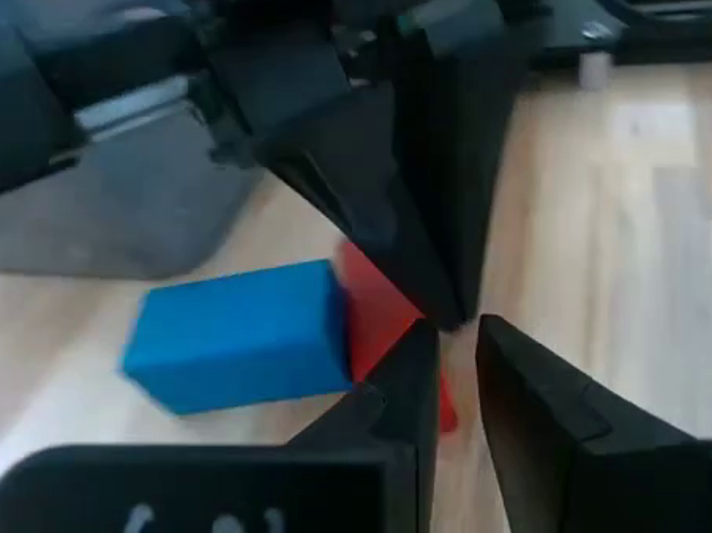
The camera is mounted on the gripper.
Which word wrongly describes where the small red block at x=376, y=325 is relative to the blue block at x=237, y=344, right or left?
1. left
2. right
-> 1
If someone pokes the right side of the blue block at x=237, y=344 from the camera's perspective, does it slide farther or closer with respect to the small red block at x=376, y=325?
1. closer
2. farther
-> 2
